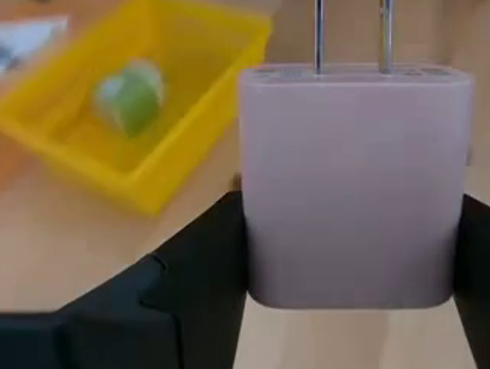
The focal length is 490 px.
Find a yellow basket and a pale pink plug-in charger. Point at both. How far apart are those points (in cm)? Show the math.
Yellow basket: at (201, 40), depth ≈ 35.8 cm
Pale pink plug-in charger: at (353, 128), depth ≈ 8.0 cm
Offset across the image ≈ 9.6 cm
Depth offset = 35.8 - 8.0 = 27.8 cm
Straight-line distance = √(offset across the image² + depth offset²) = √(9.6² + 27.8²) = 29.4 cm
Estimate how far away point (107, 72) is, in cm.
34.7
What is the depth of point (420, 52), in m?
0.388
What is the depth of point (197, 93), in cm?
36.3
